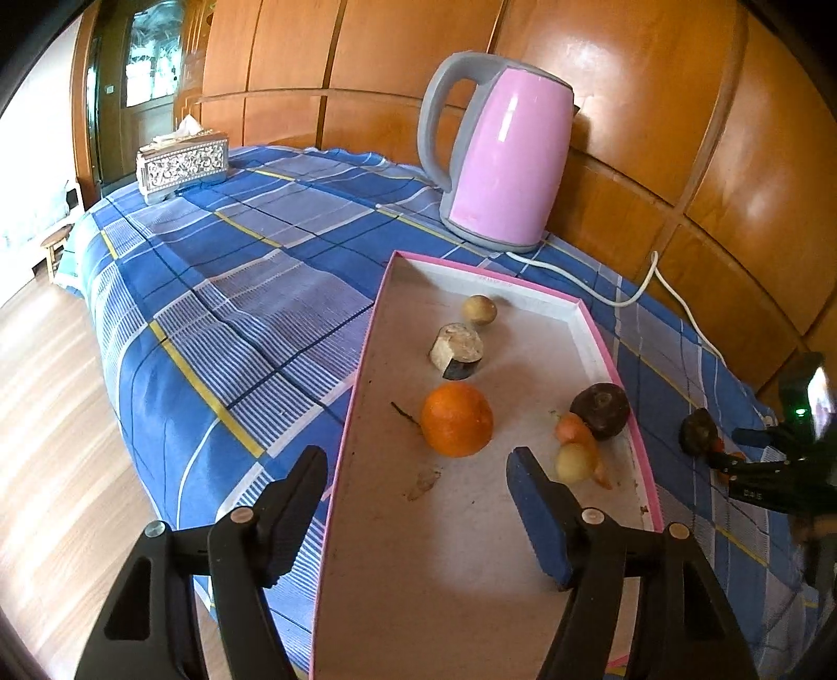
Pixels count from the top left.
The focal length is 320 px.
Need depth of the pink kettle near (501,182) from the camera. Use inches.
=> 12.4 in
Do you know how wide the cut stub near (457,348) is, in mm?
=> 31 mm
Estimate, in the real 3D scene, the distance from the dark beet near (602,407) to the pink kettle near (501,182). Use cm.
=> 26.8 cm
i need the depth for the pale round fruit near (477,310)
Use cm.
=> 24.6 cm
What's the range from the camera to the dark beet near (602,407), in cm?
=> 19.2 cm
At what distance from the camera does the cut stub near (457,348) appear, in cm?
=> 20.5 cm
